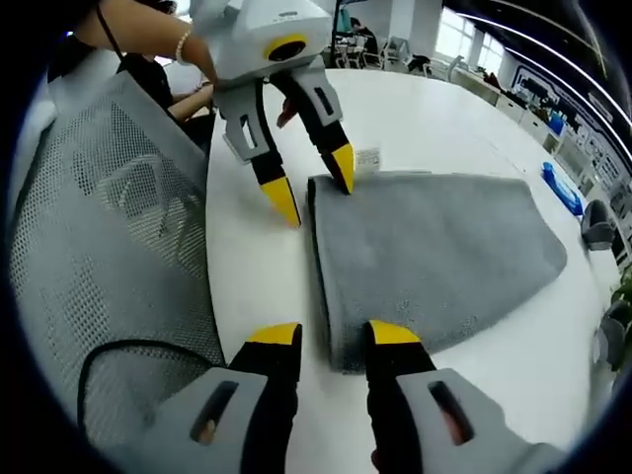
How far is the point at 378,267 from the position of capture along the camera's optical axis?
15.3 centimetres

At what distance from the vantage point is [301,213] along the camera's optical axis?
19.8 cm

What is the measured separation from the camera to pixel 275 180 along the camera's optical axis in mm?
159

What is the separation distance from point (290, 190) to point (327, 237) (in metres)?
0.05

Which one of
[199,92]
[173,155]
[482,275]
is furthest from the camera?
[199,92]

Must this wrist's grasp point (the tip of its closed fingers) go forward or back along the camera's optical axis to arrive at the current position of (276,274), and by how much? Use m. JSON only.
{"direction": "forward", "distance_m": 0.034}

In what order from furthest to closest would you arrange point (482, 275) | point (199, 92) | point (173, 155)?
1. point (199, 92)
2. point (173, 155)
3. point (482, 275)

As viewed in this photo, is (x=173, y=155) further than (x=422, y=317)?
Yes

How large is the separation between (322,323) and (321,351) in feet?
0.07

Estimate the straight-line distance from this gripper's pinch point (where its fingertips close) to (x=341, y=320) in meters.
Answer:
0.004

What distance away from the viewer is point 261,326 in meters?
0.14

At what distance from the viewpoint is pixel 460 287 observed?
0.459 feet

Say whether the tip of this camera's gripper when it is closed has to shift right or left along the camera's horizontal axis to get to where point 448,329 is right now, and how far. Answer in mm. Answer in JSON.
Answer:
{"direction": "right", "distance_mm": 77}

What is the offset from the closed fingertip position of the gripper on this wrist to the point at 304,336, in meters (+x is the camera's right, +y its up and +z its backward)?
(-0.027, -0.019, -0.006)

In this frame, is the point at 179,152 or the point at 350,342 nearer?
the point at 350,342

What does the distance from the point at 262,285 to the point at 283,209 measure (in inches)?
2.57

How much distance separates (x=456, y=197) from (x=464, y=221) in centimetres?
3.3

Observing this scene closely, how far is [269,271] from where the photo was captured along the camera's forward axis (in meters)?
0.16

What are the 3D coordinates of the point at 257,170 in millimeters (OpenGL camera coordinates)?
(-54, 47, -152)

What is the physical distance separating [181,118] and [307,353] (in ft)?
2.16

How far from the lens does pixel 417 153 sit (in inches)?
10.69

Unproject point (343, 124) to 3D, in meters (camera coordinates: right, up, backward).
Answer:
(0.026, 0.172, -0.308)

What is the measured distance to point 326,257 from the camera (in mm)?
156

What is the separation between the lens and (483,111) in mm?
532

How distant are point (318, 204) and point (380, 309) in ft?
0.34

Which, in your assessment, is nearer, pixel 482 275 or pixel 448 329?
pixel 448 329

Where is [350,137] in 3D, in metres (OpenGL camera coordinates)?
(0.034, 0.137, -0.284)
